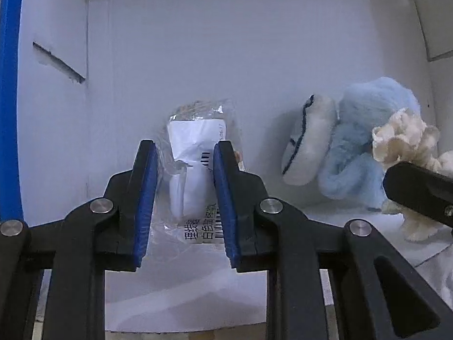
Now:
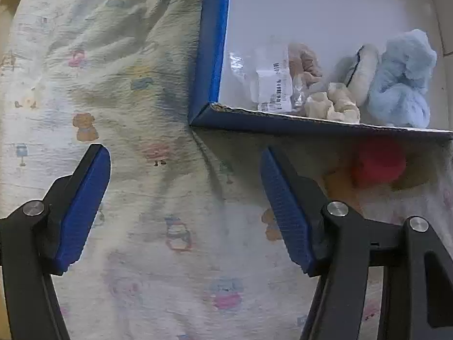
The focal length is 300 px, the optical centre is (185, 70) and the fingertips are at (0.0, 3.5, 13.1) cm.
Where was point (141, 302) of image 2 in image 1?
out of view
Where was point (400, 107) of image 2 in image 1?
[362, 188]
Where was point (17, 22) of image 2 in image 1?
out of view
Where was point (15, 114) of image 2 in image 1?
out of view
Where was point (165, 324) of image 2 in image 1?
out of view
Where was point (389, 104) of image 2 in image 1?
[347, 186]
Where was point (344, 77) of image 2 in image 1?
[283, 156]
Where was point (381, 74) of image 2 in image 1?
[336, 148]
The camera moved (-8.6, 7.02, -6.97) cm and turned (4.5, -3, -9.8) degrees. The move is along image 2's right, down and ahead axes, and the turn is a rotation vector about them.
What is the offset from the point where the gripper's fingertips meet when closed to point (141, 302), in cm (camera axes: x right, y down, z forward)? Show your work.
In image 1: out of view, so can't triangulate
Estimated depth: about 16.4 cm
Right of the camera: about -3.1 cm
Down from the camera: about 16.4 cm
Offset = (right, down, depth) - fingertips = (-3.1, 16.4, 16.4) - (0.0, 3.5, 13.1) = (-3.1, 12.9, 3.3) cm
Between the fingers? no
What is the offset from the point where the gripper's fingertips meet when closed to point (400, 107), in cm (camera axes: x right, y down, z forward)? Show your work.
In image 1: (362, 188)
Lens distortion: too large to triangulate
Estimated depth: about 21.4 cm
Right of the camera: about 19.0 cm
Down from the camera: about 3.3 cm
Offset = (right, down, depth) - fingertips = (19.0, 3.3, 21.4) - (0.0, 3.5, 13.1) = (19.0, -0.2, 8.3) cm
Between the fingers? no
